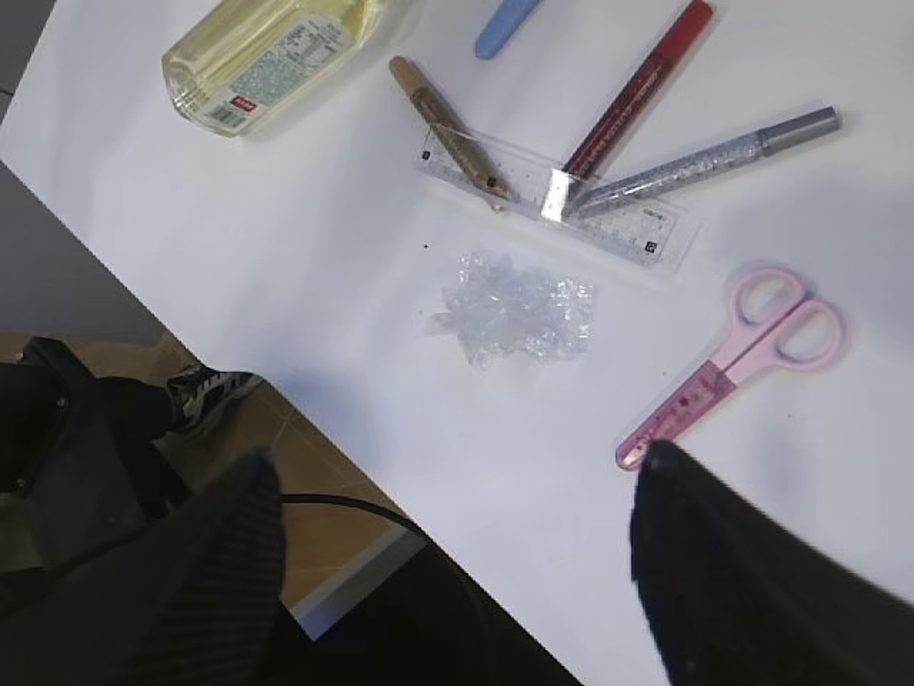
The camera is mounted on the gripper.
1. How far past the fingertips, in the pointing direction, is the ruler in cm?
Approx. 23.5 cm
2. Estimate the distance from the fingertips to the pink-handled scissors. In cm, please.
Approx. 25.0 cm
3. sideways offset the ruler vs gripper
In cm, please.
Right: 10.2 cm
